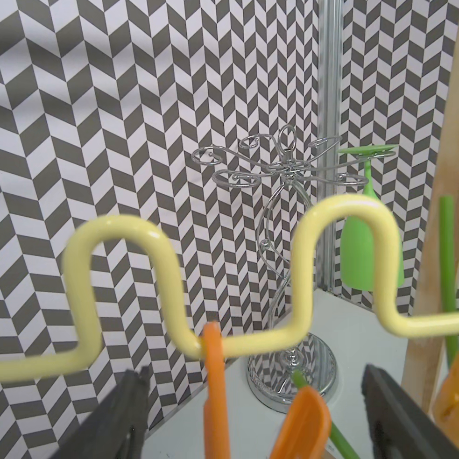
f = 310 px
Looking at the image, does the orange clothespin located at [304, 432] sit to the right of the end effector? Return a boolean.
true
